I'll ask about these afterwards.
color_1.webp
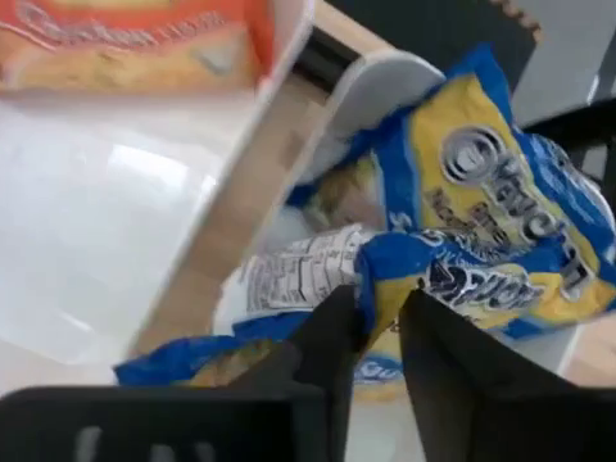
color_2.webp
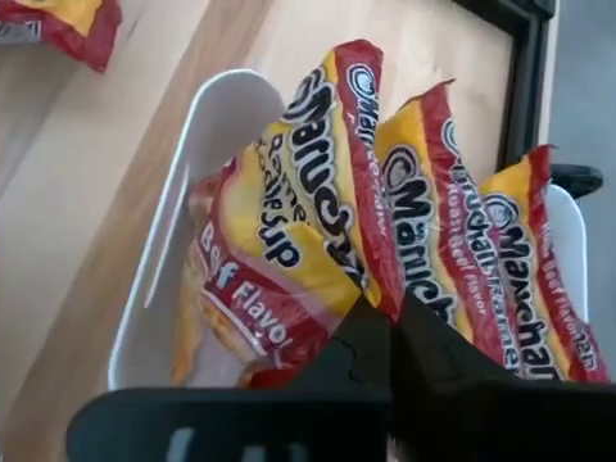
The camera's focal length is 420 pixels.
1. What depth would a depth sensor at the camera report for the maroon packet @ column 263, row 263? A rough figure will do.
Around 13 centimetres.
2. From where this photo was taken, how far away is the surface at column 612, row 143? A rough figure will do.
Around 172 centimetres.
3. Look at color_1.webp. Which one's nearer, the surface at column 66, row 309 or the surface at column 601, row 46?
The surface at column 66, row 309.
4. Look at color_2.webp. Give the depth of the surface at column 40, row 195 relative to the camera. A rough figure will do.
Around 21 centimetres.
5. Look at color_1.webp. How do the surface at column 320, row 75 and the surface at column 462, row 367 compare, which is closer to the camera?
The surface at column 462, row 367.
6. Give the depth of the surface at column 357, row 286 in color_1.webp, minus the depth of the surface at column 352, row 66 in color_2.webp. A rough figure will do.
-4 centimetres.
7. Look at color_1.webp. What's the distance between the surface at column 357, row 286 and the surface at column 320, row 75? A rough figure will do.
Around 15 centimetres.
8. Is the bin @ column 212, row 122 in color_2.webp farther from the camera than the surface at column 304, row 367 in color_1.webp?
Yes.
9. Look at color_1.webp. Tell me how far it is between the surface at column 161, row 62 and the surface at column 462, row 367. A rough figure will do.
Around 16 centimetres.
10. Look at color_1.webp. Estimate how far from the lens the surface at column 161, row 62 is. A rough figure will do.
Around 17 centimetres.
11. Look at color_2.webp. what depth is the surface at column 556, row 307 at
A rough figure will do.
Around 17 centimetres.
